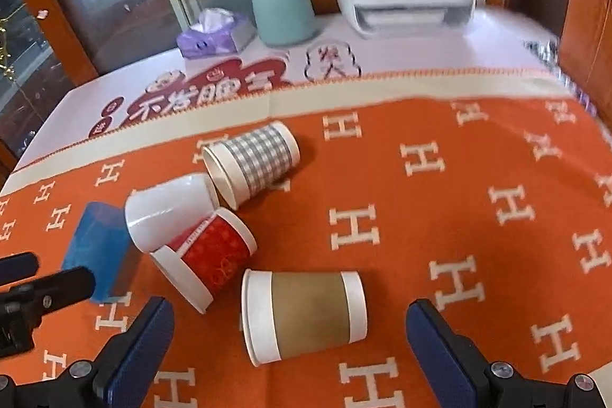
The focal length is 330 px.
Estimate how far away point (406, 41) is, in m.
0.51
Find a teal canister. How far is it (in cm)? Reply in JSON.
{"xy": [281, 8], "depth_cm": 49.9}
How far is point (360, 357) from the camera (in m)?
0.25
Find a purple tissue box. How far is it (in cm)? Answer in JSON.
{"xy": [215, 35], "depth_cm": 56.7}
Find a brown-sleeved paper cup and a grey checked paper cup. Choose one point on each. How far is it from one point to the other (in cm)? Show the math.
Brown-sleeved paper cup: pixel (304, 315), depth ~ 21.8 cm
Grey checked paper cup: pixel (252, 162), depth ~ 31.8 cm
Gap in the image plane ~ 13.2 cm
Depth gap = 31.8 - 21.8 = 10.0 cm
Straight-line distance = sqrt(gap in the image plane**2 + depth gap**2) = sqrt(13.2**2 + 10.0**2) = 16.6 cm
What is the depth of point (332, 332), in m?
0.22
